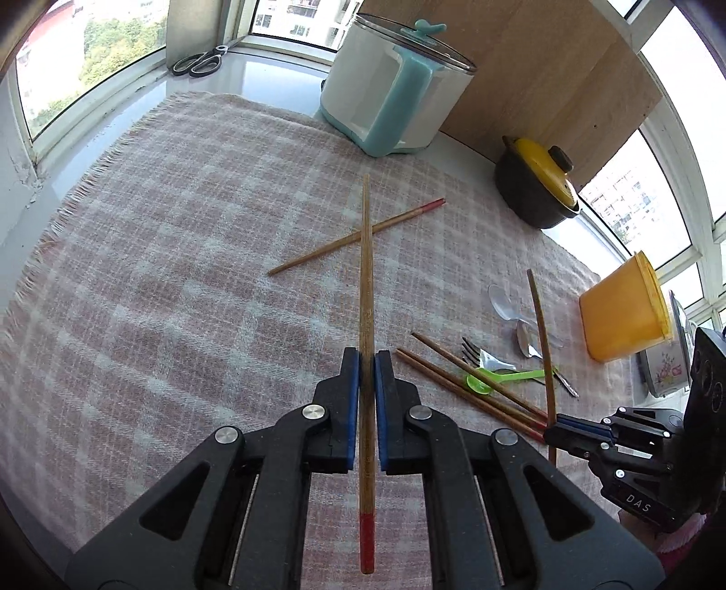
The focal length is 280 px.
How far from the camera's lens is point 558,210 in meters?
0.34

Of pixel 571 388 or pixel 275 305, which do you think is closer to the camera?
pixel 275 305

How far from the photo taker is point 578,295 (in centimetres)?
37.0

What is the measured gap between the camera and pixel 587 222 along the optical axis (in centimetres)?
58.0

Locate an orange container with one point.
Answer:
(625, 312)

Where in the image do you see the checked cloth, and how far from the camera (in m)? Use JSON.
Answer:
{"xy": [181, 272], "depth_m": 0.176}

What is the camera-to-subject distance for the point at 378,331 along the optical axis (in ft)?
0.71

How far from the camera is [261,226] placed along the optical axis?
21.9 cm

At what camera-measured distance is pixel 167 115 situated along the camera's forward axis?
0.771 feet

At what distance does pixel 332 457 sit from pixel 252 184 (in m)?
0.24

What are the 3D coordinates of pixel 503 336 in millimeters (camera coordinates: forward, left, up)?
(262, -145, -52)

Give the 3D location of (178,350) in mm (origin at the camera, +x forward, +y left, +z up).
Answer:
(154, 124, -42)

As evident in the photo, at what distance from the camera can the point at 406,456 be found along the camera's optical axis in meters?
0.07

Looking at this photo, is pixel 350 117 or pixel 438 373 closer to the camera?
pixel 438 373

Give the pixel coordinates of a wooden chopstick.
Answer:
(365, 272)

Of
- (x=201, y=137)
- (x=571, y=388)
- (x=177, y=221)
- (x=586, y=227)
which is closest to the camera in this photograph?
(x=177, y=221)

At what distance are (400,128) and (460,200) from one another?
13.4 cm

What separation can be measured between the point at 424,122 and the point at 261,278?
0.853 feet

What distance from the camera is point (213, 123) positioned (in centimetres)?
25.2

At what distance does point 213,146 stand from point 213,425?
0.26 metres
